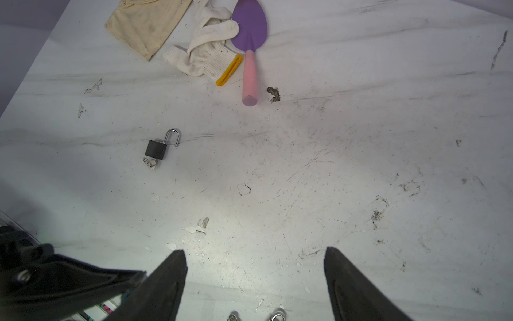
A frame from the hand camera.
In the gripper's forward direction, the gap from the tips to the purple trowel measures 35.5 cm.
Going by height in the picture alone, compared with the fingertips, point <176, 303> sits lower.
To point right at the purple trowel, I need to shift 0.4 cm left and 15.6 cm up.
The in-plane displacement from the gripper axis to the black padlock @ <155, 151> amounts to 17.4 cm left and 5.3 cm down.
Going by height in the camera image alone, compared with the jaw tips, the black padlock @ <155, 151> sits higher.
